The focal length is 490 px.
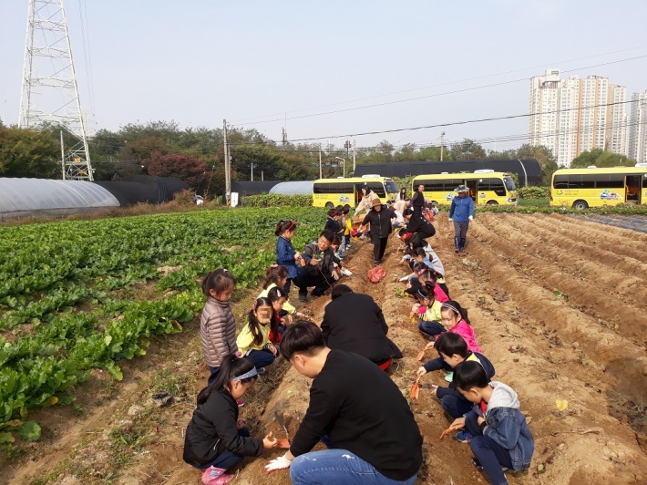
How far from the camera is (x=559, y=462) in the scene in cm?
410

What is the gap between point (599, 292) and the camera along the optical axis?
8883 mm

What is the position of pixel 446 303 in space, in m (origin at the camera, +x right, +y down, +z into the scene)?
(1.43, 0.70, 5.66)

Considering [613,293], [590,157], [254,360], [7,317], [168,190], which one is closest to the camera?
[254,360]

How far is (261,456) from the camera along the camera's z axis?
4.23 m

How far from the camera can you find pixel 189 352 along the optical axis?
7582 millimetres

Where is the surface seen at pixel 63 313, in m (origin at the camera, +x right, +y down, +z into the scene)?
(-4.51, 1.22, 8.45)

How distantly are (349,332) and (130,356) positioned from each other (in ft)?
10.6

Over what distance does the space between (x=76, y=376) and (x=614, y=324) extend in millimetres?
7772

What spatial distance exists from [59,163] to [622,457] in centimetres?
5237

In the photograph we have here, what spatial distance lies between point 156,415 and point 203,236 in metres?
12.4

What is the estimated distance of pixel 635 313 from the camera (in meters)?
7.55

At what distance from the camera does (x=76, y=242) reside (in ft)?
45.6

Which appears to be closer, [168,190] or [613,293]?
[613,293]

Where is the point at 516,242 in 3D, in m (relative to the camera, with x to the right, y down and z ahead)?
(6.60, -0.02, 16.70)

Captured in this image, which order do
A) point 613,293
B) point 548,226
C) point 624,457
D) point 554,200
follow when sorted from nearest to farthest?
point 624,457 → point 613,293 → point 548,226 → point 554,200

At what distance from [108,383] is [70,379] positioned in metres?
0.76

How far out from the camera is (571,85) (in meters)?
77.1

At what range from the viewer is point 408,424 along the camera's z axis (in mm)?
3041

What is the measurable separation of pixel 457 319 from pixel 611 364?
92.6 inches

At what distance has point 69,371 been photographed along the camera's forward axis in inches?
221

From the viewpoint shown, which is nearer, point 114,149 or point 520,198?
point 520,198

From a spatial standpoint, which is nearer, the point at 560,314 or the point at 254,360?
the point at 254,360
